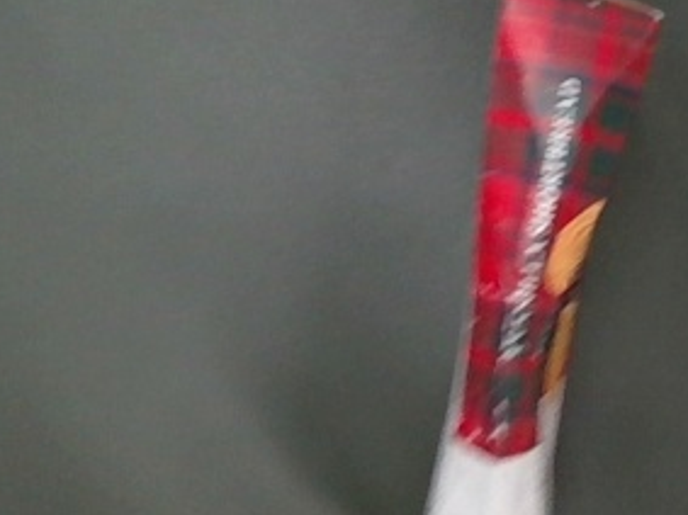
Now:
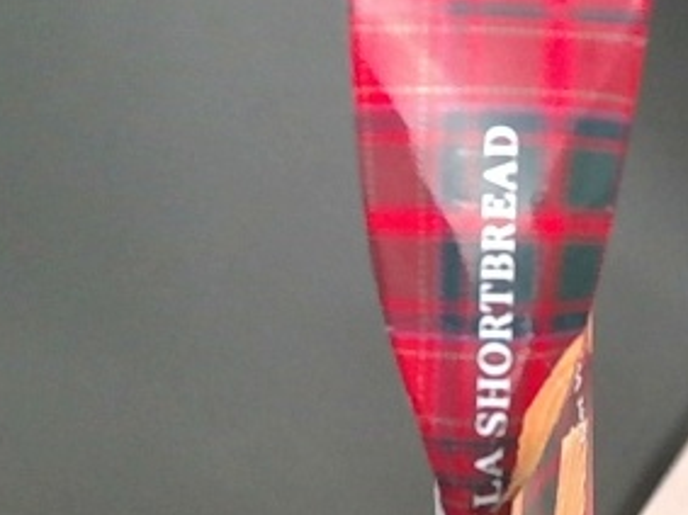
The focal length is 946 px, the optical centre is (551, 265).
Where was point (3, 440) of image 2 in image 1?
out of view
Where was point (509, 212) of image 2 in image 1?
moved
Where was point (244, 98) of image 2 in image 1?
[118, 204]
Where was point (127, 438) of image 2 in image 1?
out of view
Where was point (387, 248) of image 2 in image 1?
moved
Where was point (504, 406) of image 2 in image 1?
moved
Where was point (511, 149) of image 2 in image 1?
moved
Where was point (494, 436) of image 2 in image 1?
moved
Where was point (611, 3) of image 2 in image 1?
moved
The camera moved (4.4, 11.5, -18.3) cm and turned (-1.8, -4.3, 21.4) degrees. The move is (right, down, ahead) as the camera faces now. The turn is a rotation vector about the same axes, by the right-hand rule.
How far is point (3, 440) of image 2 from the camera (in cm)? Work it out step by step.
Same point in image 1: out of view, so can't triangulate
Estimated depth ≈ 54.9 cm
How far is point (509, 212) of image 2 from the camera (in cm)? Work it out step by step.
Same point in image 1: it moved, so can't triangulate
Estimated depth ≈ 11.7 cm
